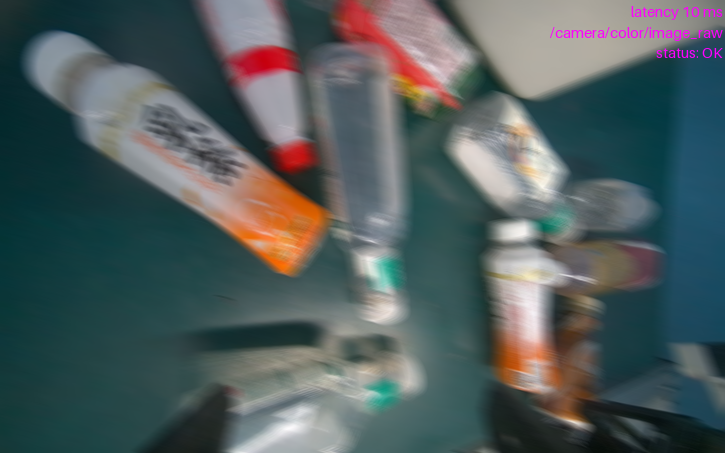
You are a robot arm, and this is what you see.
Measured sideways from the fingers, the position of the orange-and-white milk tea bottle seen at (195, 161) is 3.9 inches left.
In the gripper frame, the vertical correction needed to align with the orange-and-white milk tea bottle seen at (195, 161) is 2.3 inches up.
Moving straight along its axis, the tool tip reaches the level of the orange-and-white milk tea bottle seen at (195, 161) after 4.1 inches.
